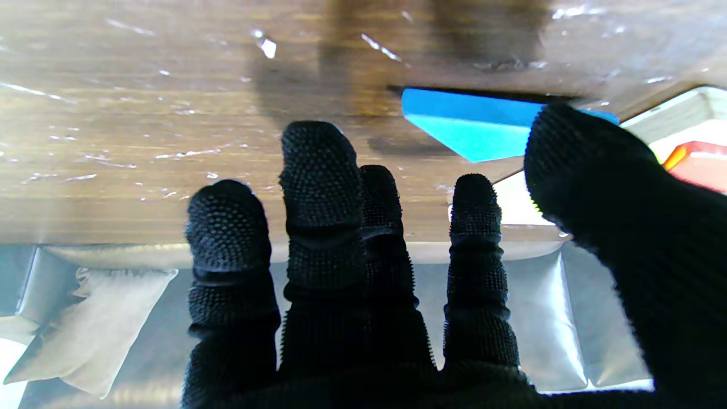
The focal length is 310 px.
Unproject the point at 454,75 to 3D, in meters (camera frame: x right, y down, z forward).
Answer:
(0.022, -0.034, 0.083)

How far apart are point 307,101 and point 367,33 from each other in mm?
31

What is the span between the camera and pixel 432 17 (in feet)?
0.212

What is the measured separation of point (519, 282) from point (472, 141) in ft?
1.541

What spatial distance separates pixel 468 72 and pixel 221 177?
0.422ft

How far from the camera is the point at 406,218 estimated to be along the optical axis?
10.82 inches

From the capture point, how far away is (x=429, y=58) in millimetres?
77

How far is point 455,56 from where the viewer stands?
0.076m

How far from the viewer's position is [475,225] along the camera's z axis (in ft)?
0.401

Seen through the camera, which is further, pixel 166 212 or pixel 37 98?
pixel 166 212

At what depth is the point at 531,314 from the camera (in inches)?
18.82

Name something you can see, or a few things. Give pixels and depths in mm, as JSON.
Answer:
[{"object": "blue triangle", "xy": [471, 121], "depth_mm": 88}]

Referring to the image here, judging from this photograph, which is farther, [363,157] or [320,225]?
[363,157]

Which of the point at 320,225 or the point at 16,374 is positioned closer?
the point at 320,225

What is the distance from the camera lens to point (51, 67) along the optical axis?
0.076 meters

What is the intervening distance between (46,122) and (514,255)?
21.25 inches

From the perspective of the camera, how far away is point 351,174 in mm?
76

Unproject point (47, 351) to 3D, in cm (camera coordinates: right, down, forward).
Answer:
(-45.1, 20.9, 42.4)
